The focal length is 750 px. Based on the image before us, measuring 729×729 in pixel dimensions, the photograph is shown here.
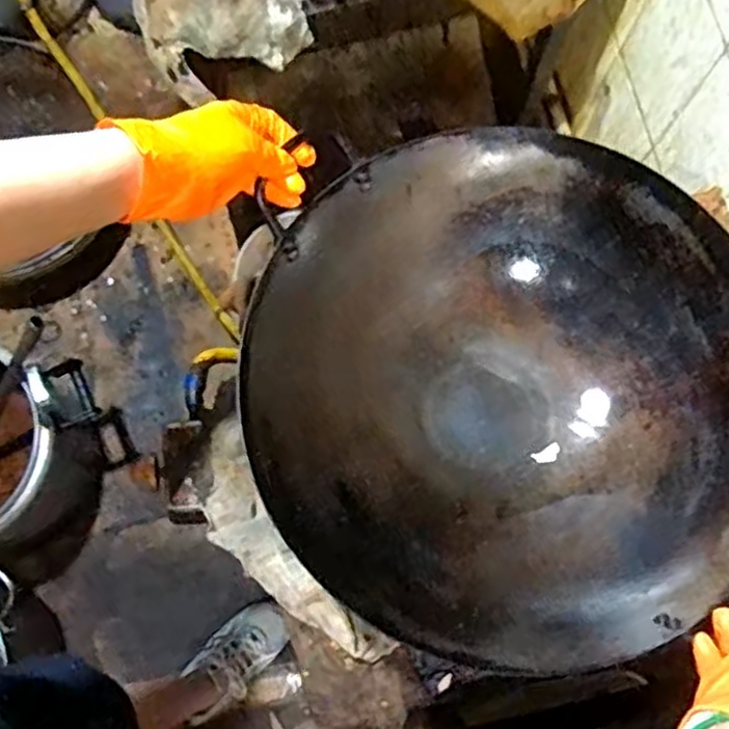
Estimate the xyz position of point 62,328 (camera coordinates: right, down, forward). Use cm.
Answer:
(-60.0, -7.1, 148.0)

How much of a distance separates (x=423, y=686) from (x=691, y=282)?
0.451 m

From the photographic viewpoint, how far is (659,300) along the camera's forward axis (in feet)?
2.340

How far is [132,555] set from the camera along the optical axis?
4.642 ft

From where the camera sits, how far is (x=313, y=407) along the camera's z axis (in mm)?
648

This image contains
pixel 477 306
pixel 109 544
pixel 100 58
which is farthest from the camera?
pixel 100 58

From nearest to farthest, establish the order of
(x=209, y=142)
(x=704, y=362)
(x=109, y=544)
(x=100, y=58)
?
(x=209, y=142) → (x=704, y=362) → (x=109, y=544) → (x=100, y=58)

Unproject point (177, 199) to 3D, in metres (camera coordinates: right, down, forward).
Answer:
(-0.131, -0.114, 0.526)

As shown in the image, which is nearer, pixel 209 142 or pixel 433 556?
pixel 209 142

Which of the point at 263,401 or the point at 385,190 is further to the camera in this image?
the point at 385,190

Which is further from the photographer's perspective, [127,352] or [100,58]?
[100,58]

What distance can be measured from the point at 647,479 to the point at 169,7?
2.336 ft

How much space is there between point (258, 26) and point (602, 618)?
0.718 meters

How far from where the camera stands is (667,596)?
1.911ft

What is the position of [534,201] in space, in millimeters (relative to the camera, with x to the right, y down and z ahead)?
(160, -153, 724)

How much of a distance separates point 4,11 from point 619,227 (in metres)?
1.286

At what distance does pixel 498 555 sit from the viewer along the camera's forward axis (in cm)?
67.8

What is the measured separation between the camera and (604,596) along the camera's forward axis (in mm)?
599

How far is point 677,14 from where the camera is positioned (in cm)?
92.2

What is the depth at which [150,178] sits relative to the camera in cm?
49.8

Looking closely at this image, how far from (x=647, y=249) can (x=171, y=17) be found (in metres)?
0.572

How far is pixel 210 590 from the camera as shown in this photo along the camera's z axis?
149.3cm

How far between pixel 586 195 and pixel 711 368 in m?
0.194
